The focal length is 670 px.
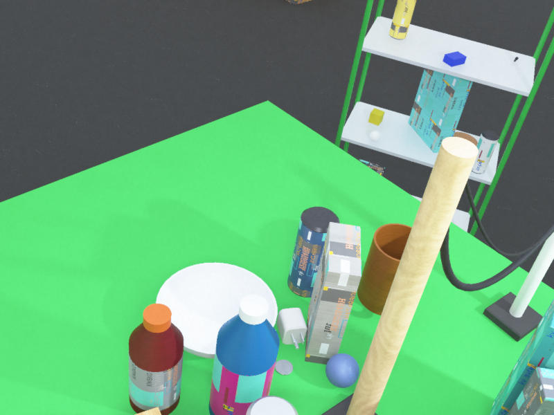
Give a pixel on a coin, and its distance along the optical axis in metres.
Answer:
(284, 367), 0.868 metres

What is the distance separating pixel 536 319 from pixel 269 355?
1.528 ft

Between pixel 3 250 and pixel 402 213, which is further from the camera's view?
pixel 402 213

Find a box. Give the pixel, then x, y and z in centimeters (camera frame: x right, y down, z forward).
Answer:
(333,292), at (6.7, 10.0, 79.6)

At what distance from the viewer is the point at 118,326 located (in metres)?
0.885

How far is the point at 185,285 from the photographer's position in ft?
3.037

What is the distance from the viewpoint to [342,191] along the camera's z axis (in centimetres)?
117.7

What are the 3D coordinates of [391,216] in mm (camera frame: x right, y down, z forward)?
(195, 15, 1142)

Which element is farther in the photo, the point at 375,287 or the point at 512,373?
the point at 375,287

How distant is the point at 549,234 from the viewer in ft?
2.777

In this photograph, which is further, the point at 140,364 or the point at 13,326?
the point at 13,326

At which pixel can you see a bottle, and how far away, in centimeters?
(155, 362), 72.2 centimeters

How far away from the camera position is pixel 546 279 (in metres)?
2.265

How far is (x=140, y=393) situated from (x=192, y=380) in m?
0.089

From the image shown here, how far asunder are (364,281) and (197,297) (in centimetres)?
23.7

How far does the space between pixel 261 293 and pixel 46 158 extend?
5.599 ft

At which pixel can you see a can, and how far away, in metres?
(309, 249), 0.907 metres

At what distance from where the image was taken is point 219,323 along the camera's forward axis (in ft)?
2.975

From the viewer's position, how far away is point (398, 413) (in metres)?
0.840

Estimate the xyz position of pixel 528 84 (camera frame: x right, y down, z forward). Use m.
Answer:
(0.719, -0.351, 1.922)

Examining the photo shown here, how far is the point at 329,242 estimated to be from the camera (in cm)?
81.2
